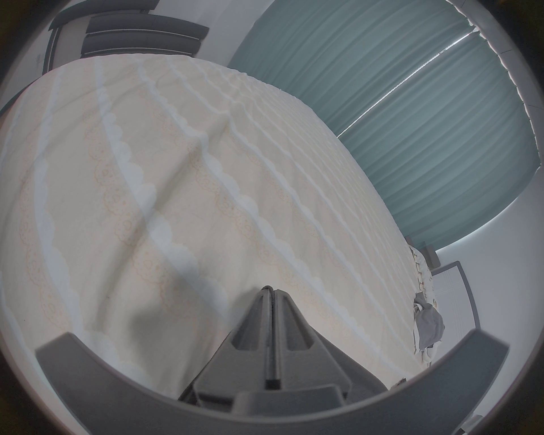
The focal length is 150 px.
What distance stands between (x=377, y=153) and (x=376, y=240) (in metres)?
1.221

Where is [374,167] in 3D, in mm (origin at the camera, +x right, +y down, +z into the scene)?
(993, -486, 1189)

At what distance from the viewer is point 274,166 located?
7.99 inches

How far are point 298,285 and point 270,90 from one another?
680 millimetres

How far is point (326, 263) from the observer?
0.578 ft

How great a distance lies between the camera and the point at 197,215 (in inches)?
4.23

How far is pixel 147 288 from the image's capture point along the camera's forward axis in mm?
67

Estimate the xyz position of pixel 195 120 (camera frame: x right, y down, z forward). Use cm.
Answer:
(-9.5, -12.3, 15.2)

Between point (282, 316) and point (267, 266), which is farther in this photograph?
point (267, 266)

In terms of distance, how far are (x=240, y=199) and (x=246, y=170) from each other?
1.76 inches

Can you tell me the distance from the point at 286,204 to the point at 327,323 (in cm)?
14.5

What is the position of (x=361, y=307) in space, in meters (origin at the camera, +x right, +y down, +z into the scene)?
(0.139, 0.138, 0.181)

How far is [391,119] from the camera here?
90.9 cm

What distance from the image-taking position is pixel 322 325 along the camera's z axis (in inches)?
5.02

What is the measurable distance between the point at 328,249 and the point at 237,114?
0.261 meters

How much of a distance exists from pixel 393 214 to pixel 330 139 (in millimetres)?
1226

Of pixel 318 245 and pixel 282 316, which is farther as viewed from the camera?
pixel 318 245

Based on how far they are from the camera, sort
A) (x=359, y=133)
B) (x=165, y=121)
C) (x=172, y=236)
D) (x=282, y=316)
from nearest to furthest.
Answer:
(x=282, y=316) < (x=172, y=236) < (x=165, y=121) < (x=359, y=133)

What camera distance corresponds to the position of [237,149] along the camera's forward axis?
172 mm

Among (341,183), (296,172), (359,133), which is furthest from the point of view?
(359,133)

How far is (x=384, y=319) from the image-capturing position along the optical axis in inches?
8.34

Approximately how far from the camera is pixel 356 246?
9.95 inches

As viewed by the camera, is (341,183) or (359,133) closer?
(341,183)
